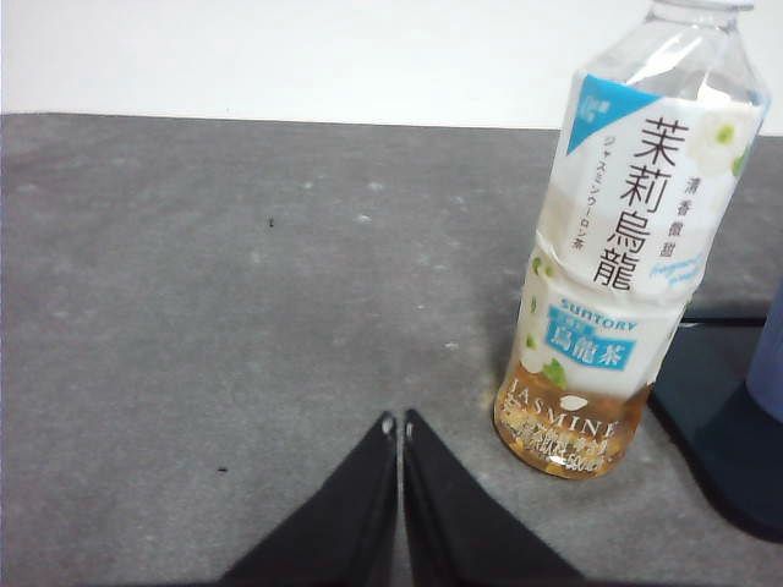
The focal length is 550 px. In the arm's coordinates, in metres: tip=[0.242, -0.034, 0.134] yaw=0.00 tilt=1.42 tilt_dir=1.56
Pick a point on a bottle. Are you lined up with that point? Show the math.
Bottle: pixel (667, 109)
Spot straight below the gripper: below the image
Offset right in the image ~ 0.075 m
Offset up in the image ~ 0.080 m
Image right, in the arm's axes = (cos(yaw), sin(yaw)) = (cos(0.00), sin(0.00)) = (1.000, 0.000)
Image up, in the arm's axes = (-sin(yaw), cos(yaw)) = (0.000, 1.000)
Move = offset right * image right + offset up * image up = 0.075 * (1.000, 0.000) + 0.080 * (0.000, 1.000) = (0.075, 0.080) m
Goal = tip + move = (0.242, -0.034) + (0.075, 0.080) = (0.317, 0.046) m
Distance to move = sqrt(0.075**2 + 0.080**2) = 0.110 m
Lined up (within 0.02 m)? 0.110 >= 0.02, so no
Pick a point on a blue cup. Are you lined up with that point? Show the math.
Blue cup: pixel (765, 378)
Spot straight below the gripper: below the image
Offset right in the image ~ 0.200 m
Offset up in the image ~ 0.147 m
Image right, in the arm's axes = (cos(yaw), sin(yaw)) = (cos(0.00), sin(0.00)) = (1.000, 0.000)
Image up, in the arm's axes = (-sin(yaw), cos(yaw)) = (0.000, 1.000)
Move = offset right * image right + offset up * image up = 0.200 * (1.000, 0.000) + 0.147 * (0.000, 1.000) = (0.200, 0.147) m
Goal = tip + move = (0.242, -0.034) + (0.200, 0.147) = (0.442, 0.113) m
Distance to move = sqrt(0.200**2 + 0.147**2) = 0.248 m
Lined up (within 0.02 m)? 0.248 >= 0.02, so no
